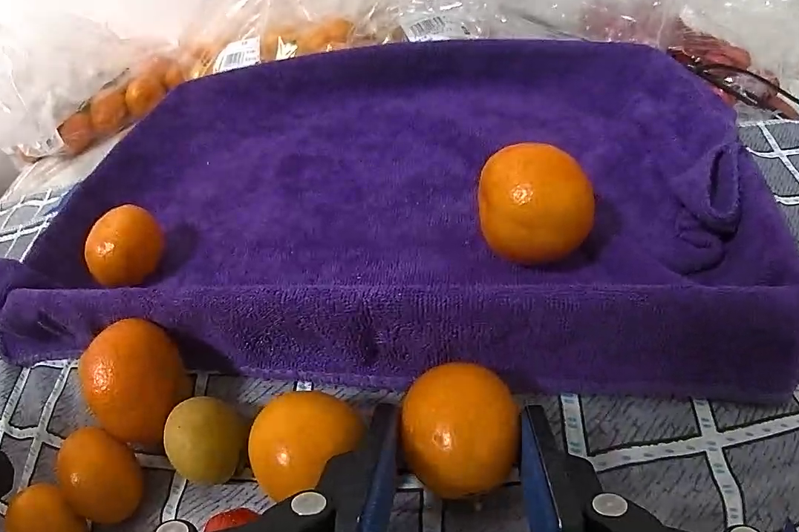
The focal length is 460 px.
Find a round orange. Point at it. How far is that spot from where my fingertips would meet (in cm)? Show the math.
Where the fingertips would meet: at (463, 428), depth ≈ 12.9 cm
Round orange: at (535, 193), depth ≈ 14.3 cm
Ahead = object depth - fingertip depth = 14.3 - 12.9 = 1.4 cm
Right of the fingertips ≈ 2.3 cm
Down from the fingertips ≈ -7.1 cm
Distance = √(ahead² + right² + down²) = √(1.4² + 2.3² + (-7.1)²) = 7.6 cm
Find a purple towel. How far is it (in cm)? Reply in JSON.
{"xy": [308, 190], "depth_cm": 20.6}
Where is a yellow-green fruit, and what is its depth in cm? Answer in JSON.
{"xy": [205, 434], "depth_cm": 11.3}
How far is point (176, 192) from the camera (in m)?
0.218
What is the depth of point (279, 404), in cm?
11.2
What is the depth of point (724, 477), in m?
0.109
